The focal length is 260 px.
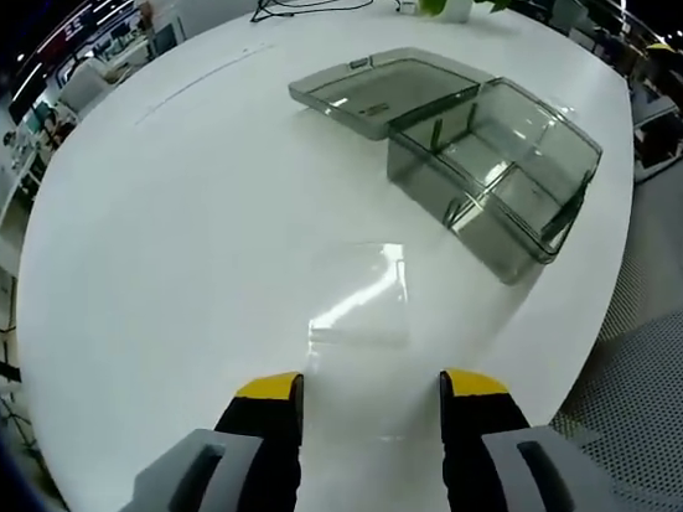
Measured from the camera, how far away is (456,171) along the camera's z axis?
11.4 cm

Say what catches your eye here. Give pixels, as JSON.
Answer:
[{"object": "small clear sheet", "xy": [361, 295]}]

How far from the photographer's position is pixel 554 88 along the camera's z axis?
9.86 inches

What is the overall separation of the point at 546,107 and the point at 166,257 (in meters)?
0.332

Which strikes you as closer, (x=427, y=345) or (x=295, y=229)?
(x=427, y=345)

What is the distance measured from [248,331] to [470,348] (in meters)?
0.122

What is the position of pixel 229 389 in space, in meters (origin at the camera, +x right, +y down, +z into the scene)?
(-0.064, 0.073, 0.122)

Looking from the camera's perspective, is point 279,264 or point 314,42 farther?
point 314,42

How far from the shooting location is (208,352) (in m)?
0.132

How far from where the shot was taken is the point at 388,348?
126mm

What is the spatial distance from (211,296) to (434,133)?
0.187 metres

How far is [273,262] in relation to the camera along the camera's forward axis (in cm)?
15.3

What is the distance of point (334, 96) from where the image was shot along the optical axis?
0.589ft

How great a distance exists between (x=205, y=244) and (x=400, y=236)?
13.0 centimetres

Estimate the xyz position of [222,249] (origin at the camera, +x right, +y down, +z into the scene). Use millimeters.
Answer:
(-79, -4, 160)

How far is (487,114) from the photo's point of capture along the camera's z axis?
0.621 feet

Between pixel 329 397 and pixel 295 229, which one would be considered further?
pixel 295 229

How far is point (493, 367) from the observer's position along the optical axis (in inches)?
4.50
